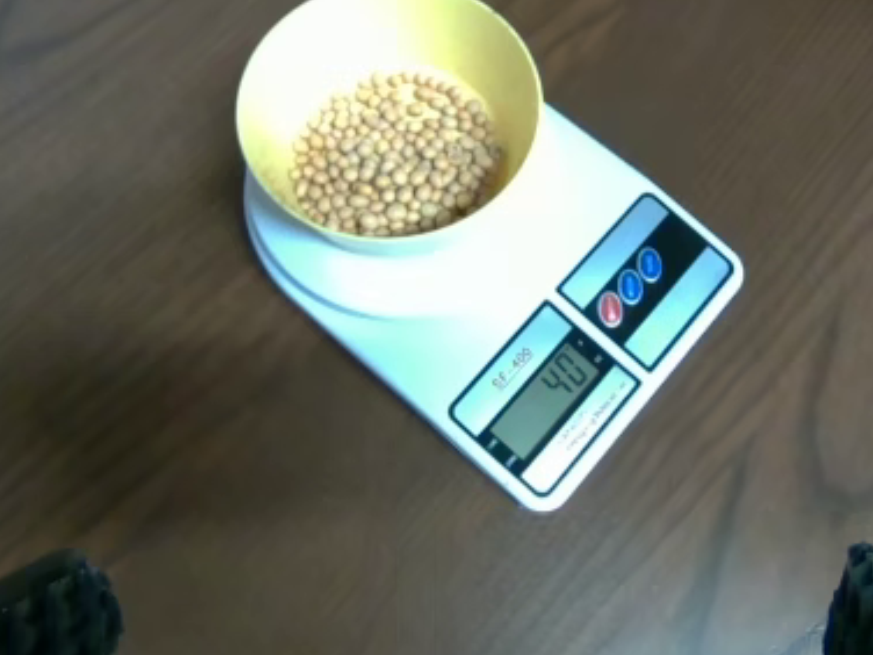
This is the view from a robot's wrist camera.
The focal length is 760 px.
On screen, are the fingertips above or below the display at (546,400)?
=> Below.
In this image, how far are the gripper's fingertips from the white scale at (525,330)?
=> About 0.238 m.
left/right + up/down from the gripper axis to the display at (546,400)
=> Right 0.030 m and down 0.095 m.
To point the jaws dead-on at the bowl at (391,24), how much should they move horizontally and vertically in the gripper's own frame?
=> Left 0.037 m and up 0.050 m.
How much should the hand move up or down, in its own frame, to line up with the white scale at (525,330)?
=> Down 0.071 m.
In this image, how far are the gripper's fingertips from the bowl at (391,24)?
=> About 0.288 m.
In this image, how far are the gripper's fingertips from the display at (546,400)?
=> About 0.229 m.
